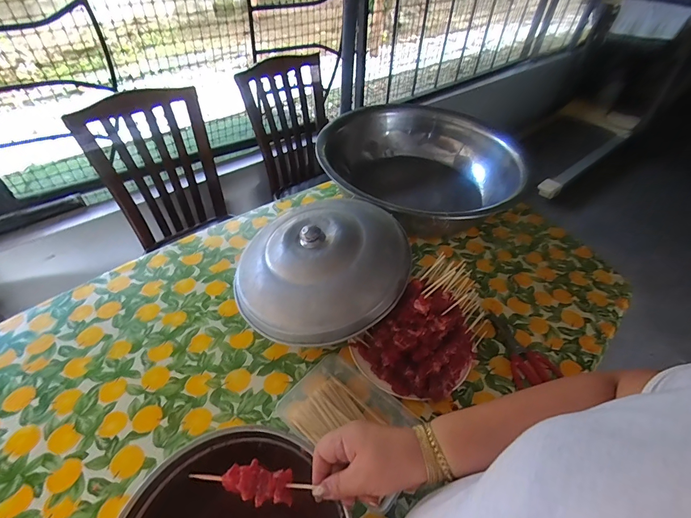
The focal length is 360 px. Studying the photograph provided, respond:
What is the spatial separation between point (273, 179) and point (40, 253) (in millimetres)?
912

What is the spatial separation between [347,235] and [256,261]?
0.192 meters

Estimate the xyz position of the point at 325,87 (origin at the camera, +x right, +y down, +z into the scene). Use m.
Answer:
(-0.103, -0.890, 1.853)

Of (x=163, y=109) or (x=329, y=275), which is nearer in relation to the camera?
(x=329, y=275)

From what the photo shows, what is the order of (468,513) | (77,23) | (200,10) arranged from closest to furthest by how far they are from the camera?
(468,513)
(77,23)
(200,10)

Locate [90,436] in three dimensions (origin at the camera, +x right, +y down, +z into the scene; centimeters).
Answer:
(-43.0, 29.9, 60.2)

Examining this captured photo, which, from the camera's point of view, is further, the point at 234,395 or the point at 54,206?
the point at 54,206

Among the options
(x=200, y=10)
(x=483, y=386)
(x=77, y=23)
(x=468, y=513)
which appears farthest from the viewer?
(x=200, y=10)

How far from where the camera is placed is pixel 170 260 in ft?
2.970

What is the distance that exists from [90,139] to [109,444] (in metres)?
0.943

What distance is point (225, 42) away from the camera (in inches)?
54.31

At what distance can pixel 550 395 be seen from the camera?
0.374 m

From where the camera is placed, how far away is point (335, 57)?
1.767 meters

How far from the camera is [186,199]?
141.1 centimetres

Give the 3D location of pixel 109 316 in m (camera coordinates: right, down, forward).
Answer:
(-0.510, 0.125, 0.772)

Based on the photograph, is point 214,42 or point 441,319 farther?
point 214,42

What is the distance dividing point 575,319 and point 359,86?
164.0 cm

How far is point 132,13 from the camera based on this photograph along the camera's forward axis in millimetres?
1154

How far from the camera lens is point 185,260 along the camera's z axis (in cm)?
91.4

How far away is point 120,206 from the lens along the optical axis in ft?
4.087

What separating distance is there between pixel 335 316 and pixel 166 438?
0.354 metres

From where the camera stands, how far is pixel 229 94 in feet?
4.985

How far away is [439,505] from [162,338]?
2.083ft
